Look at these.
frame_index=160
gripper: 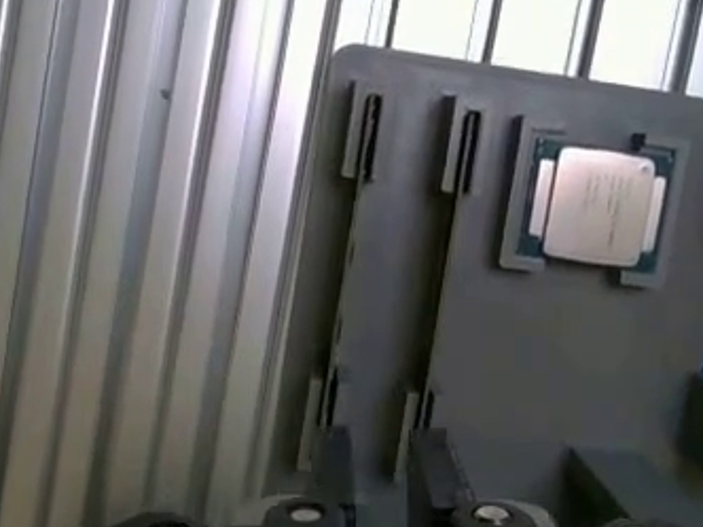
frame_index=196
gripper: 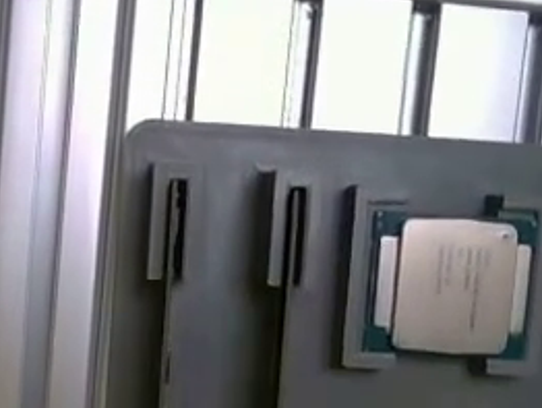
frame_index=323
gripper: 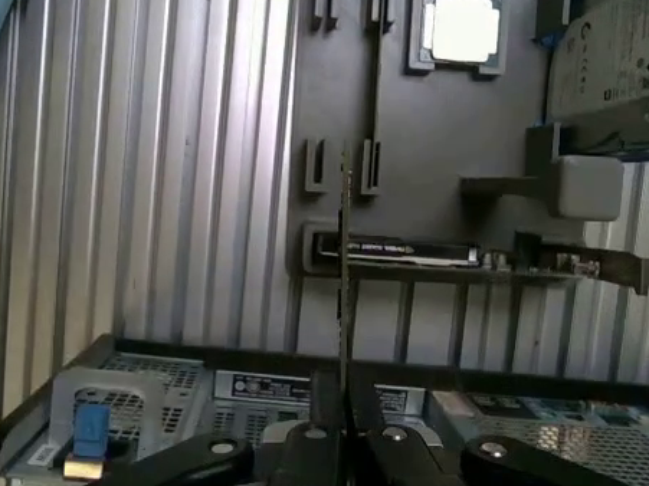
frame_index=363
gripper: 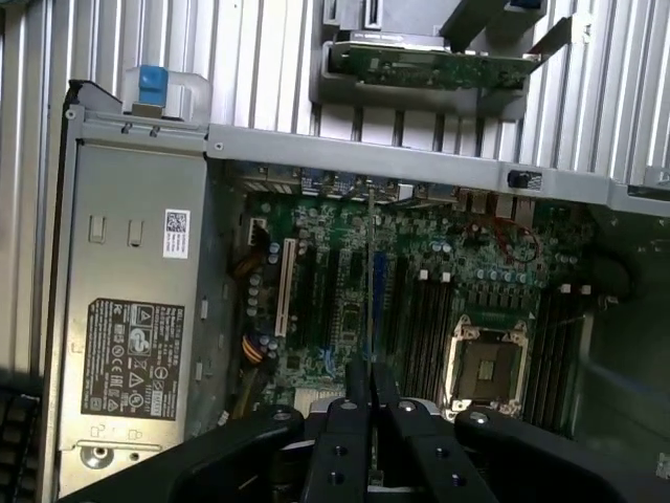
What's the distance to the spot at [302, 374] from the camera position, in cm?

38.1 centimetres.

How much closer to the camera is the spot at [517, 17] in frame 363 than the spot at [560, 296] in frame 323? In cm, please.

6.3 centimetres.

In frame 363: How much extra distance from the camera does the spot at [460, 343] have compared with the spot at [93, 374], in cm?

16.8 centimetres.

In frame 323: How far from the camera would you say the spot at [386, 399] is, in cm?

38.8 centimetres.

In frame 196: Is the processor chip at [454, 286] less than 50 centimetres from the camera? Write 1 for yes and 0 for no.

1

